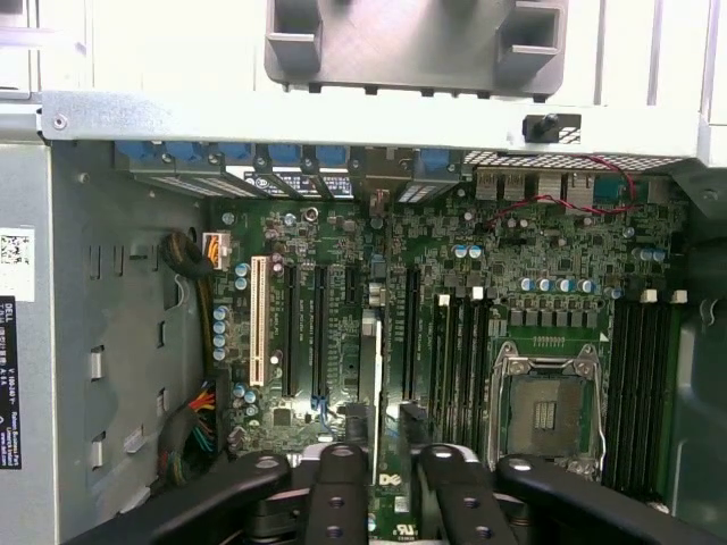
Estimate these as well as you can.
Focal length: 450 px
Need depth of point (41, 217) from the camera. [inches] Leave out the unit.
6.2

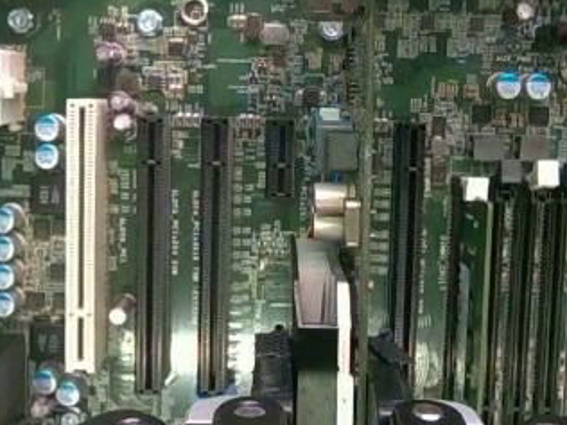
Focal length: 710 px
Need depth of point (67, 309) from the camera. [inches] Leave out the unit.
8.9

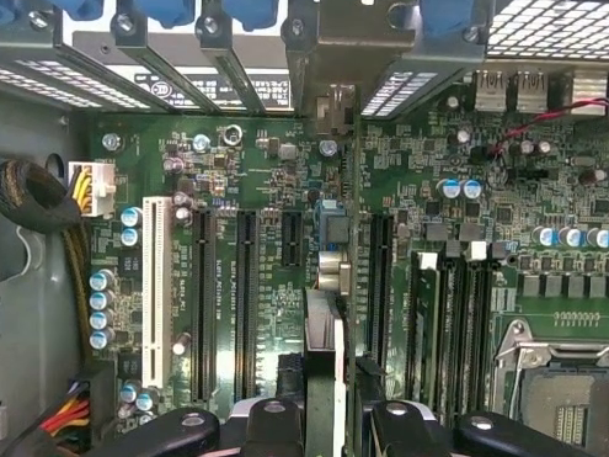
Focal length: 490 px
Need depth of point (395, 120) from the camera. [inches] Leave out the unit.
8.7

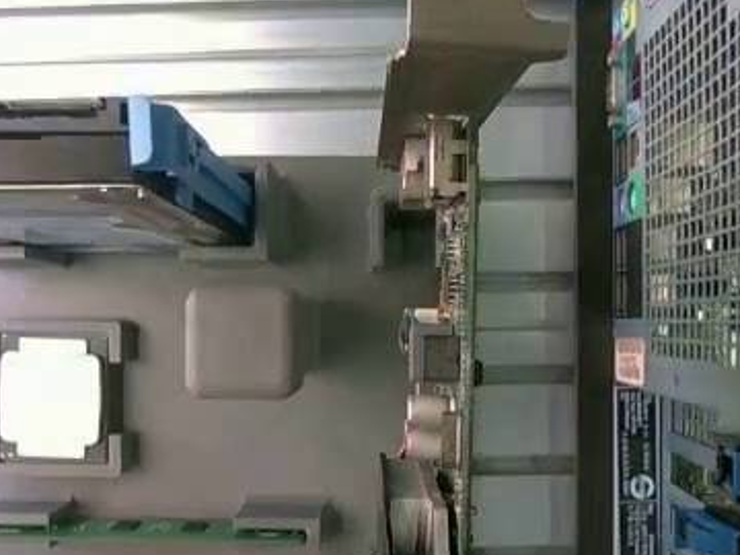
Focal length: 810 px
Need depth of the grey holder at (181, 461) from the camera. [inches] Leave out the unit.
13.6

